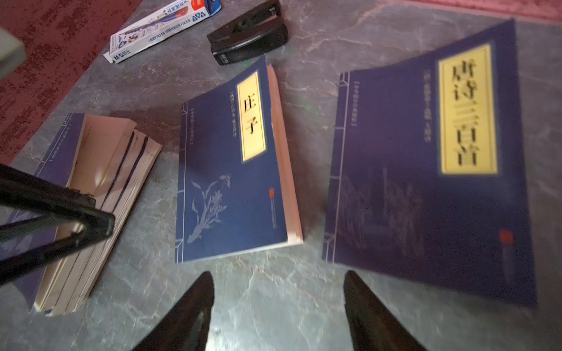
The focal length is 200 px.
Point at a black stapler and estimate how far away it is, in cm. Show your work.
Position in the image: (249, 32)
Opposite edges: (213, 55), (283, 18)
Apparent size = sqrt((283 - 213)^2 + (55 - 18)^2) = 79 px
Real size: about 10.0 cm
Depth = focal length * real size / apparent size = 200 * 10.0 / 79 = 25.3 cm
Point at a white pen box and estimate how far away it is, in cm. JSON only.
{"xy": [161, 29], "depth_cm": 32.1}
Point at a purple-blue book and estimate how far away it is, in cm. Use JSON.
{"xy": [426, 182], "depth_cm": 16.4}
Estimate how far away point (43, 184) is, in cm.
15.7
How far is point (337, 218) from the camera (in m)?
0.180
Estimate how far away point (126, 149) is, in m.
0.224
